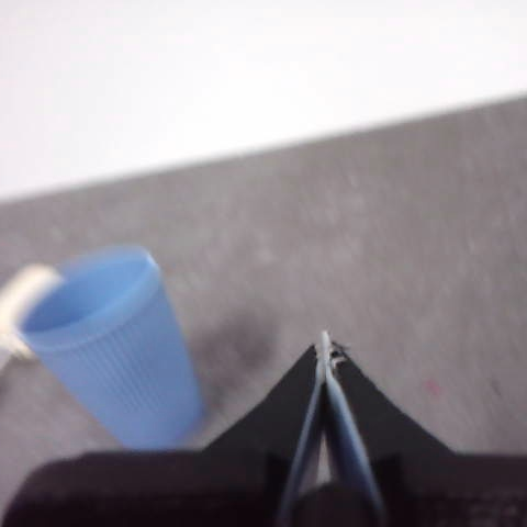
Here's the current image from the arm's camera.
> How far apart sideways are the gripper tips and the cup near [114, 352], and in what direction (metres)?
0.110 m to the left
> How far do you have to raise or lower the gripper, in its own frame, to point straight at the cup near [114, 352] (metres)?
0.067 m down
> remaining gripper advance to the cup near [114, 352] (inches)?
4.4 in
